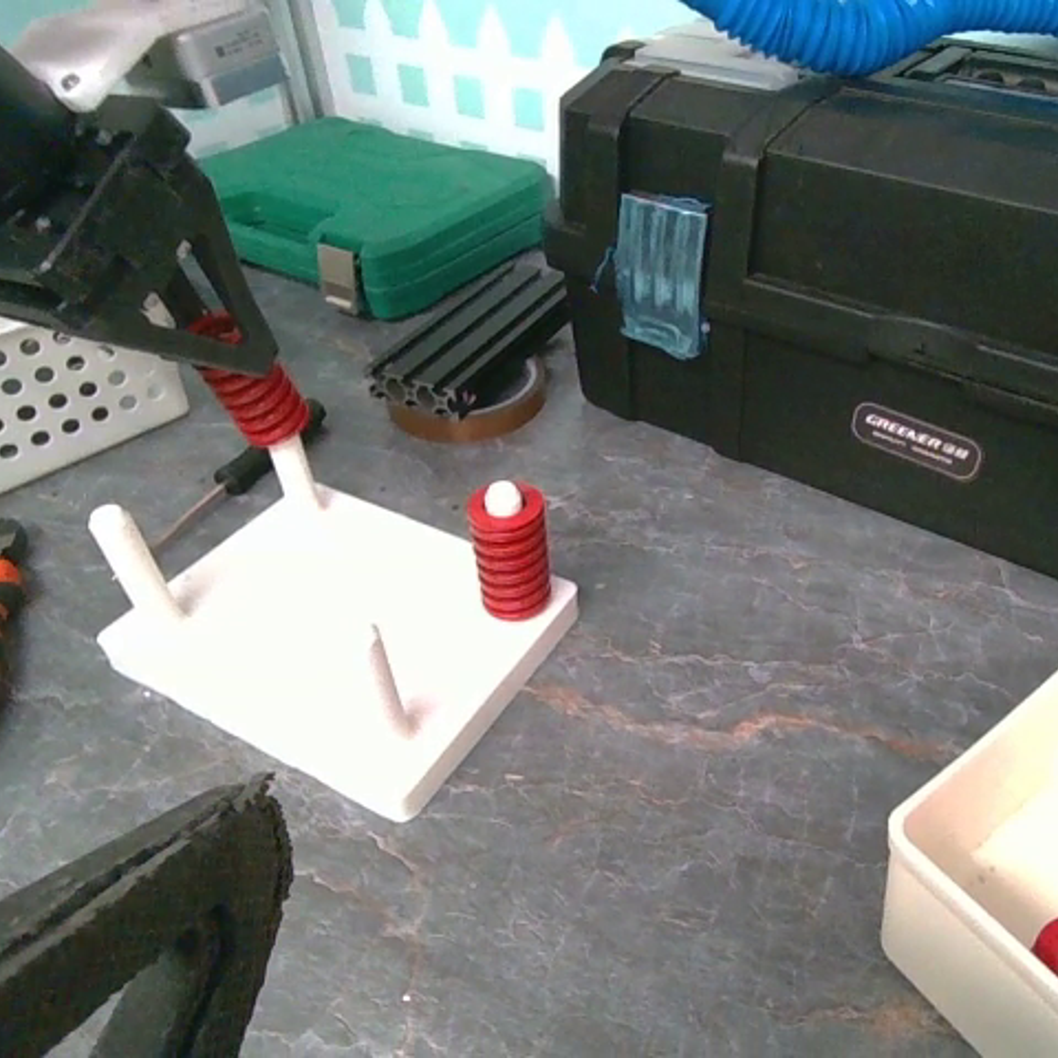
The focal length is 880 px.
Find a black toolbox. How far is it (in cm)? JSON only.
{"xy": [1039, 307], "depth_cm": 32.9}
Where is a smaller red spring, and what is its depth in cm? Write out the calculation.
Pixel: (510, 545)
Opposite edges: (476, 557), (548, 548)
Size in pixels = √((548 − 476)² + (557 − 548)²) = 73 px
True size ≈ 2.8 cm
Distance from the camera = focal length × true size ÷ size in pixels = 880 × 2.8 ÷ 73 = 33.8 cm
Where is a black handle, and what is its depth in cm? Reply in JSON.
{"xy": [252, 463], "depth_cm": 44.7}
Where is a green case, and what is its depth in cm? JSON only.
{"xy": [428, 214], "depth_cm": 58.4}
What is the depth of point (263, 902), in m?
0.096
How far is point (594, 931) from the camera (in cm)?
28.4
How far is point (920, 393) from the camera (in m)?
0.376
